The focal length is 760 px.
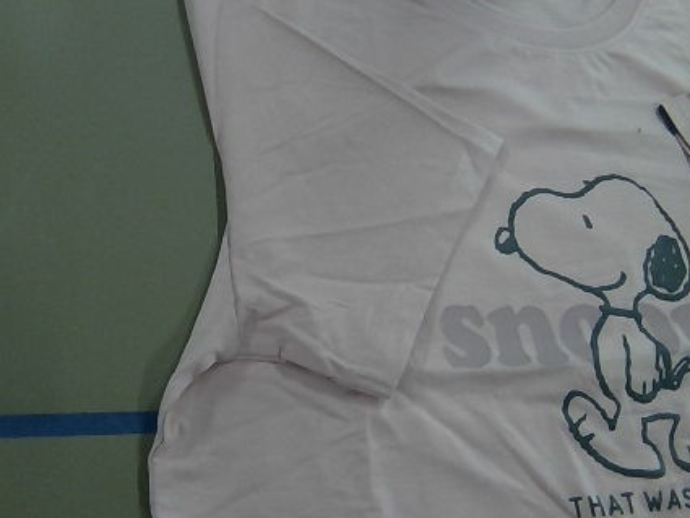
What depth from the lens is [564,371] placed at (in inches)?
15.61

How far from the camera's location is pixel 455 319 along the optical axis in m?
0.39

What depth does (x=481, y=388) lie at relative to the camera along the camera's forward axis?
1.246 feet

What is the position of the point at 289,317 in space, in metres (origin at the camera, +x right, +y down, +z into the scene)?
(-0.027, 0.028, 0.364)

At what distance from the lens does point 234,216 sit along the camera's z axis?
0.38 meters

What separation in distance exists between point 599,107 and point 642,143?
33mm

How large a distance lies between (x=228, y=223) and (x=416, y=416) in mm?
132

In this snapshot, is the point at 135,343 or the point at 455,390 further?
the point at 455,390

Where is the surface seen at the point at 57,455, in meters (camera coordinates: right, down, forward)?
(-0.123, 0.084, 0.314)

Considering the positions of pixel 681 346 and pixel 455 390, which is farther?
pixel 681 346

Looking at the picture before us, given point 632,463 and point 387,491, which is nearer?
point 387,491

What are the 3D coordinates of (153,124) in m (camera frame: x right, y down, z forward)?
(-0.099, -0.070, 0.387)

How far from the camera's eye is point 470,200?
1.384 ft

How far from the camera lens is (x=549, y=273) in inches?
16.47

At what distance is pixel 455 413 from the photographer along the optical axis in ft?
1.22

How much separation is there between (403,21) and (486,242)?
0.479ft

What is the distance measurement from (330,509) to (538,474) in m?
0.11

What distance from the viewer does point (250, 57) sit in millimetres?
418

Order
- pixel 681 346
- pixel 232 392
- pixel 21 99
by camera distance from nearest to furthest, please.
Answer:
pixel 232 392
pixel 21 99
pixel 681 346

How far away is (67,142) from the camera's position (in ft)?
1.21

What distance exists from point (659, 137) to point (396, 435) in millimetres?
261

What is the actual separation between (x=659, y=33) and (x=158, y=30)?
326mm

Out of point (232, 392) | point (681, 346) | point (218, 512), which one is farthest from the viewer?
point (681, 346)
